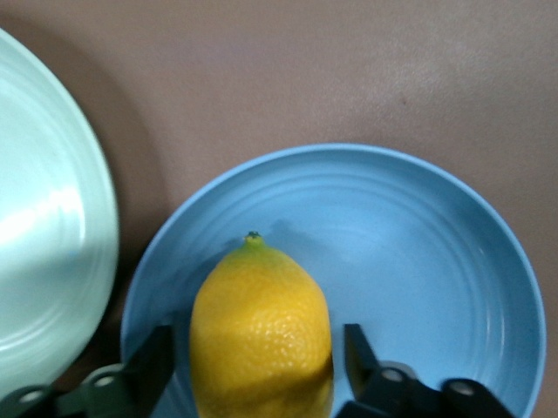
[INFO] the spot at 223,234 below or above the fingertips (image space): above
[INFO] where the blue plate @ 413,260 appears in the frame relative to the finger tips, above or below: above
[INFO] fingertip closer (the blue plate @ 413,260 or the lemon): the lemon
